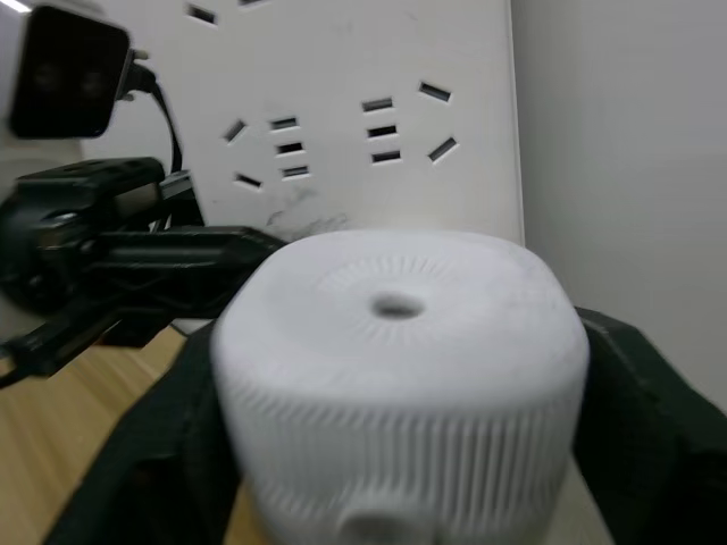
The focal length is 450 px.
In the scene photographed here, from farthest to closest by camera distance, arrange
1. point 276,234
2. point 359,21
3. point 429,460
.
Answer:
point 276,234 → point 359,21 → point 429,460

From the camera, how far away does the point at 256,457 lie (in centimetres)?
6.5

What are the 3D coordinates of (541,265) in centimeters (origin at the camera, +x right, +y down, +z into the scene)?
(3.3, -0.1, 8.2)

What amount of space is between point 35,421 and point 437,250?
1.606 ft

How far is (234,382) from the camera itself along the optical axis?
0.063 meters

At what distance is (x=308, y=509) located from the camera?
0.209ft

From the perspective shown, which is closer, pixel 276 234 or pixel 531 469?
pixel 531 469

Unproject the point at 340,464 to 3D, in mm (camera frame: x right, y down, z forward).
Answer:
(-3, 26, 60)

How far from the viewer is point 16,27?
108mm

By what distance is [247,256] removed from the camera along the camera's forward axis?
113 millimetres

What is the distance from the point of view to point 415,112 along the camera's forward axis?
0.106 metres

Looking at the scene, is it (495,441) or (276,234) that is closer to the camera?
(495,441)

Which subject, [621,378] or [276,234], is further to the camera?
[276,234]

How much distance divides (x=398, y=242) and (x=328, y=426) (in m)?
0.042

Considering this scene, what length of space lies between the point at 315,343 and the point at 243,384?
0.037 feet

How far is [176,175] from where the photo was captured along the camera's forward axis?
5.96 inches

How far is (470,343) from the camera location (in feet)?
0.211

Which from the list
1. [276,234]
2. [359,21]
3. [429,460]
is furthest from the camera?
[276,234]

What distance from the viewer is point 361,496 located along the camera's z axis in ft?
0.200

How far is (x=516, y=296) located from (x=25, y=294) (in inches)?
5.09

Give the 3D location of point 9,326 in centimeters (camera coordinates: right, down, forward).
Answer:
(-10.3, 1.6, 12.7)
